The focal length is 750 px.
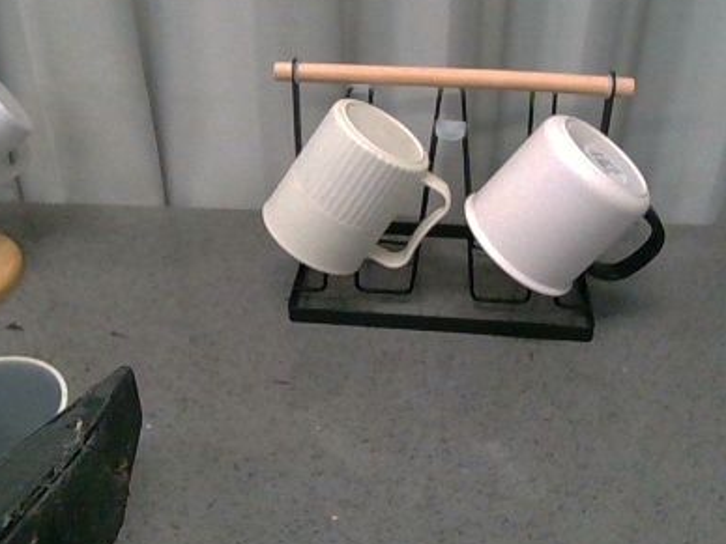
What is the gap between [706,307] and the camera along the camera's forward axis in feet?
1.898

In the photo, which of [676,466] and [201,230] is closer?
[676,466]

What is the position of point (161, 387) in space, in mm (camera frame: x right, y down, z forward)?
(-135, 77, 508)

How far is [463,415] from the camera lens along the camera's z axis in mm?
485

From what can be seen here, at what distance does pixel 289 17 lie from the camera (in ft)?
1.941

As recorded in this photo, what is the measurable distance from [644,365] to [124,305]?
38.8cm

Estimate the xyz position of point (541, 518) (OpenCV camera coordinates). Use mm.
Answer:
(99, 136, 420)

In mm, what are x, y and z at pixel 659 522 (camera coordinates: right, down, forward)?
(164, 138, 417)

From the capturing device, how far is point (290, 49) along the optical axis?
60.6 centimetres

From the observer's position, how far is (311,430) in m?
0.476

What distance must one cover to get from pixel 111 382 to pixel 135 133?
2.008ft

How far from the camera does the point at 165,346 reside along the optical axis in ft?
1.779

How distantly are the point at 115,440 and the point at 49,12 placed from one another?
59.3 cm

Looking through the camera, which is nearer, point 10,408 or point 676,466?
point 10,408

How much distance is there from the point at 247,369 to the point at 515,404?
7.17 inches

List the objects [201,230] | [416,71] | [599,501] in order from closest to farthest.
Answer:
[599,501]
[416,71]
[201,230]

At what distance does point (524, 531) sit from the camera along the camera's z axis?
41.4cm

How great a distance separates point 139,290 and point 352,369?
0.638 ft

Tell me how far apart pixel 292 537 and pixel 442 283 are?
0.251m

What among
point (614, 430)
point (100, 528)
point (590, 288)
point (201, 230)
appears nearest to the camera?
point (100, 528)

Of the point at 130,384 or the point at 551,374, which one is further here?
the point at 551,374

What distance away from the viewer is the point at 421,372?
51.9 centimetres

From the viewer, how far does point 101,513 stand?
3.51 inches
